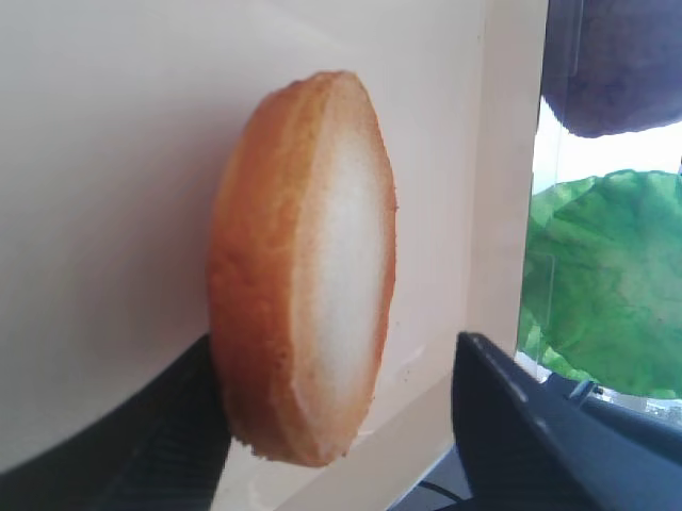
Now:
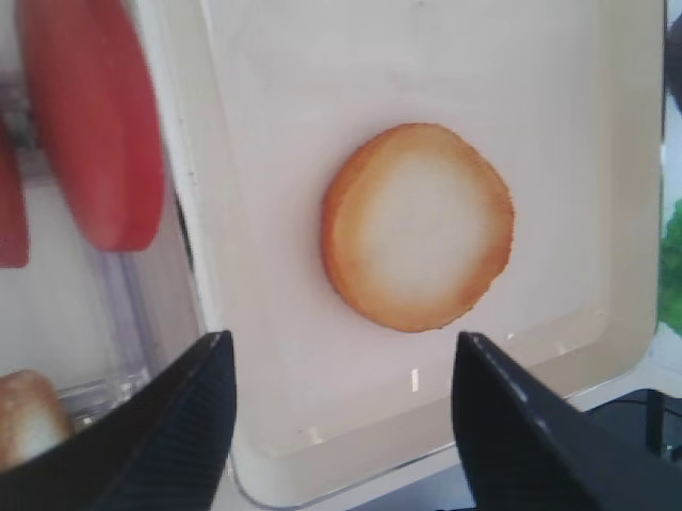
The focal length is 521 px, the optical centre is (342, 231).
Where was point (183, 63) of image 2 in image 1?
out of view
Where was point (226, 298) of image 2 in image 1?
out of view
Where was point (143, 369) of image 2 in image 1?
out of view
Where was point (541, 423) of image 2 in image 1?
on the gripper
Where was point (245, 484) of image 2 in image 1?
out of view
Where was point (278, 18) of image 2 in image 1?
out of view
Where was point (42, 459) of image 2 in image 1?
on the gripper
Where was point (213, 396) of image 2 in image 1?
on the gripper
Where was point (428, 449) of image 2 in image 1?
out of view
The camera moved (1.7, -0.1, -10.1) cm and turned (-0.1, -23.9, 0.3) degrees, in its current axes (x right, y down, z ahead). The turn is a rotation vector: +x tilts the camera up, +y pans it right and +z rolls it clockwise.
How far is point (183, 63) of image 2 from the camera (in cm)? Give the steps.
Match in image 1: out of view, so can't triangulate
Estimated depth ≈ 19.6 cm
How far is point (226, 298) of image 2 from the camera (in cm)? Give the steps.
Match in image 1: out of view, so can't triangulate
Estimated depth ≈ 22.0 cm
